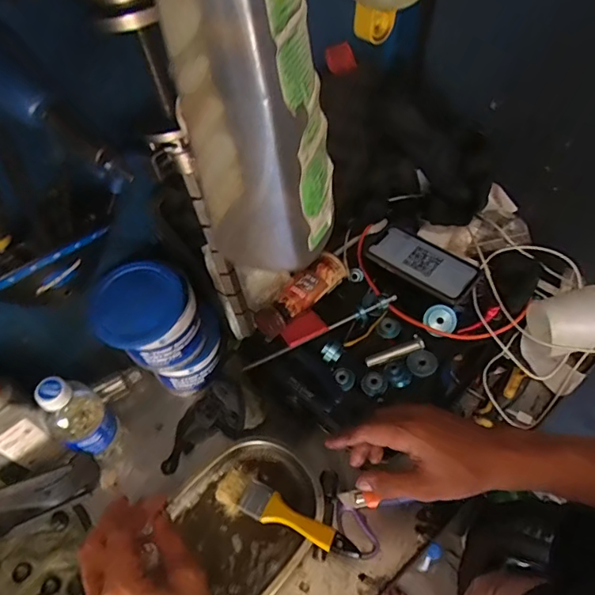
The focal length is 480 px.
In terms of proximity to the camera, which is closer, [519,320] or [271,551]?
[271,551]

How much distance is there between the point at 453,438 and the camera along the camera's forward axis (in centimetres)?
42.1

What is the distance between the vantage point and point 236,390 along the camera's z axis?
59.9 centimetres

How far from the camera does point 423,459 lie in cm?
42.4

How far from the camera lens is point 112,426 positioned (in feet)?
1.885

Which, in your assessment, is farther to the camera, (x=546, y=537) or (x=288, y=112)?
(x=546, y=537)

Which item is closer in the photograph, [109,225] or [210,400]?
[109,225]

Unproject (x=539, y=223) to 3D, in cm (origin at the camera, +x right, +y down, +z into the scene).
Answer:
(34.9, -10.7, 68.8)

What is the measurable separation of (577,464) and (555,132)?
1.284ft

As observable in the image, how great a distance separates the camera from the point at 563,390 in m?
0.624

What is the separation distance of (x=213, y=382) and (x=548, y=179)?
51.3 cm

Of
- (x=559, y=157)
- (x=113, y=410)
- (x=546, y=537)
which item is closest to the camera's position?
(x=559, y=157)

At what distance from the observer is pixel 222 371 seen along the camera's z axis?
62.7cm

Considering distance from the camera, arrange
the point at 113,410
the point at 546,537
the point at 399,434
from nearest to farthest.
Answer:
the point at 399,434 < the point at 113,410 < the point at 546,537

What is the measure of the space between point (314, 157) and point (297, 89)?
0.031 m

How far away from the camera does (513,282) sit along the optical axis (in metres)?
0.681

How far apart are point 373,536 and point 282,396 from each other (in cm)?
18.9

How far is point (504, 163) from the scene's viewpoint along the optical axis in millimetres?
659

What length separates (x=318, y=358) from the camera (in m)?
0.620

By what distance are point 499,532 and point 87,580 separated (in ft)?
2.757

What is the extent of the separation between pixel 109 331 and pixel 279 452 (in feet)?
0.822

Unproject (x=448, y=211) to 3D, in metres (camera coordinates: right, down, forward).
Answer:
(0.220, -0.126, 0.697)

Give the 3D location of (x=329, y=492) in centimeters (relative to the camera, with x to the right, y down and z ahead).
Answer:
(3.8, 23.3, 57.0)
